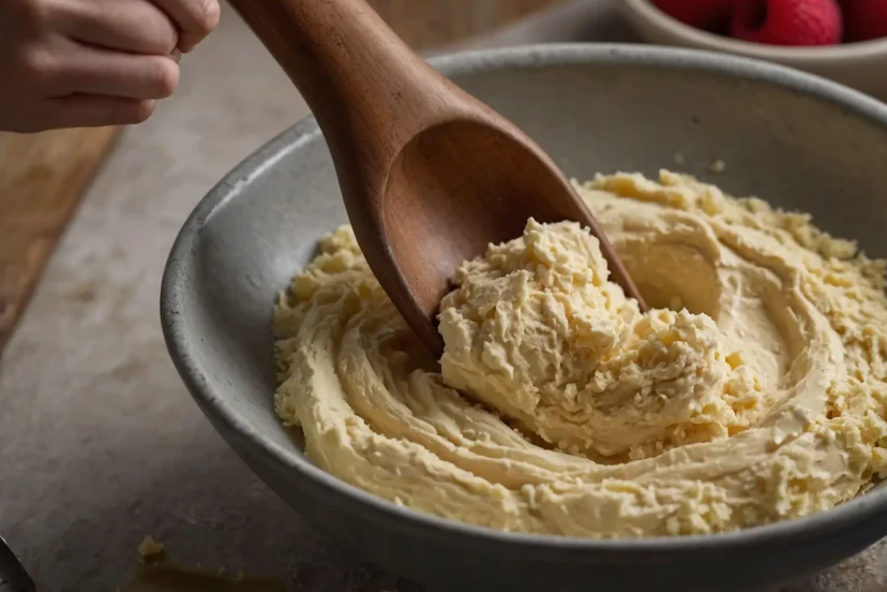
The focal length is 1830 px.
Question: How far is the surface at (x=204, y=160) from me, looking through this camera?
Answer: 70.4 cm

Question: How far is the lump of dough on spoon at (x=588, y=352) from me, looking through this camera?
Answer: 49.6 cm

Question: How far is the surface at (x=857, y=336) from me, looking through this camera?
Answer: 52.2 cm

